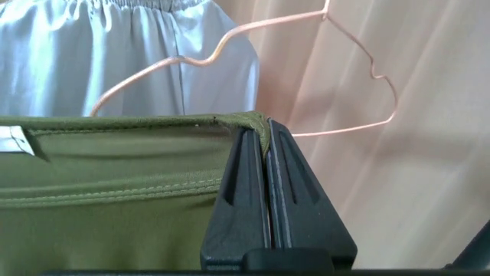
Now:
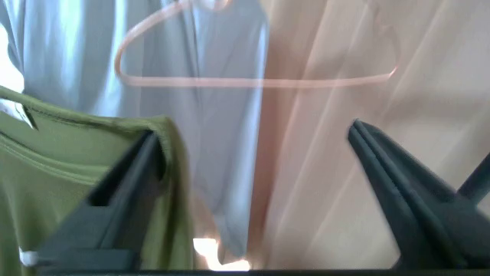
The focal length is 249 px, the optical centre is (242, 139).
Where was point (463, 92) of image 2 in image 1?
[454, 133]
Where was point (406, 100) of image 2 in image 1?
[398, 139]
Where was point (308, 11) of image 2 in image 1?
[297, 48]
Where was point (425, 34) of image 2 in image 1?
[414, 76]
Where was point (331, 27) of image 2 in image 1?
[320, 64]
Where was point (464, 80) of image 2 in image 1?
[454, 121]
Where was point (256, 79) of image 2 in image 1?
hidden
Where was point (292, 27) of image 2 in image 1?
[281, 63]
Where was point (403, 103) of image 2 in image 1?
[394, 142]
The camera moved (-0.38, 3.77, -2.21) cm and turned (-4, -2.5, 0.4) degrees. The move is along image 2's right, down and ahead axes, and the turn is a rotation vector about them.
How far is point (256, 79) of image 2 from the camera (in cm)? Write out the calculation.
Same point in image 1: hidden, so can't triangulate
Depth ≈ 52.4 cm
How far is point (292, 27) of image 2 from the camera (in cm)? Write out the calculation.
Same point in image 1: (281, 63)
Lens distortion: small
Corrected for the turn = (281, 63) rotated by (4, 2.5, -0.4) degrees = (293, 43)
Shift in y = 43 - 27 = 16 px
Pixels from centre = 43 - 139 = -96 px
Depth = (focal length × move down - pixels from centre × move ahead) / shift = (249 × 3.77 - (-96) × (-2.21)) / 16 = (938.73 - 212.16) / 16 = 726.57 / 16 = 45.4 cm
